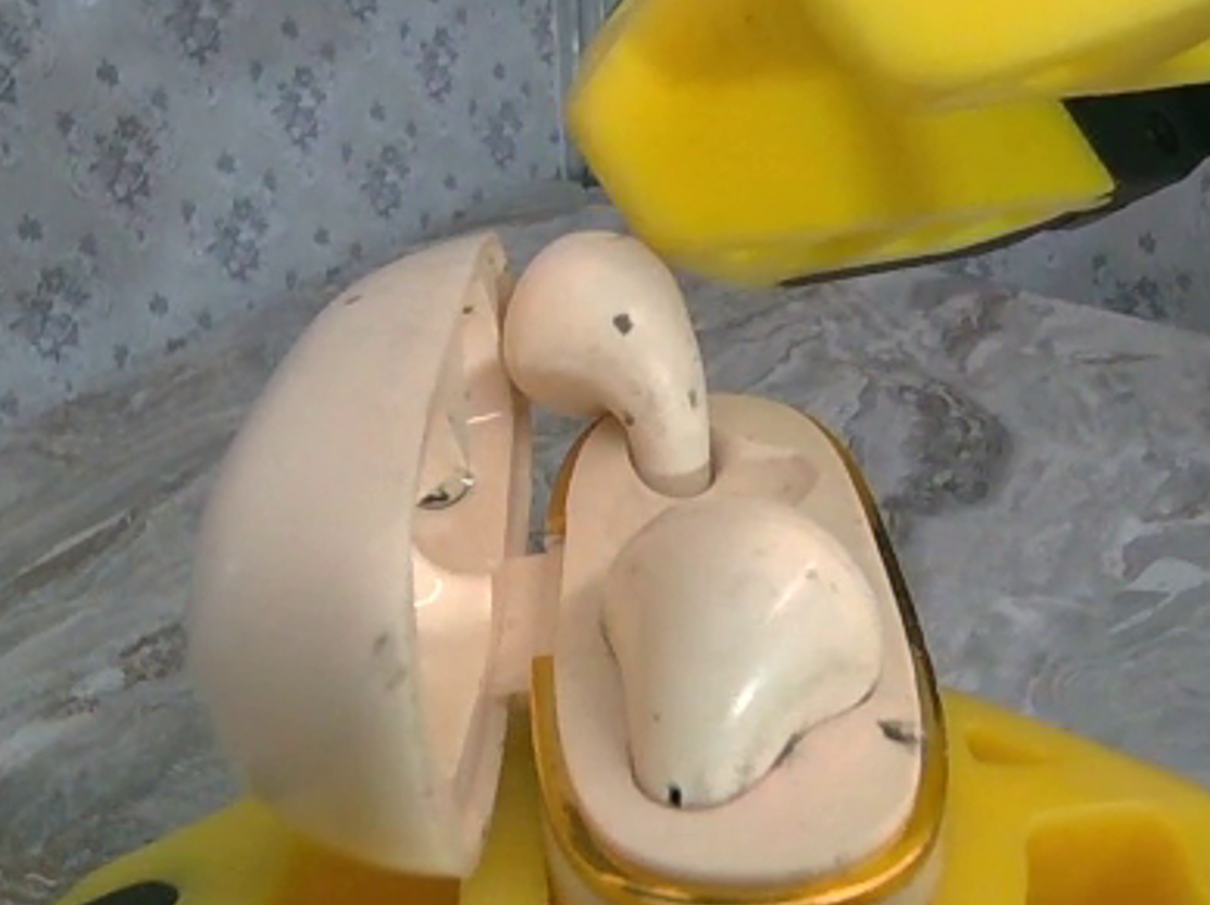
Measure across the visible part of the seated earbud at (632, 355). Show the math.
Physical size ≈ 1.1 cm
Endpoints: (589, 415), (679, 292)
Apparent size = √((679 − 589)² + (415 − 292)²) = 152 px
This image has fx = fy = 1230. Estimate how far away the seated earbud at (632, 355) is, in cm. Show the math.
Depth = focal length × physical size ÷ apparent size = 1230 × 1.1 ÷ 152 = 8.9 cm
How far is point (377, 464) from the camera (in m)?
0.068
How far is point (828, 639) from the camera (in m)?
0.068
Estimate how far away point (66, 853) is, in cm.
36.4
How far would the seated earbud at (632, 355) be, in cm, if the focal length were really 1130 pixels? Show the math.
Depth = focal length × physical size ÷ apparent size = 1130 × 1.1 ÷ 152 = 8.2 cm
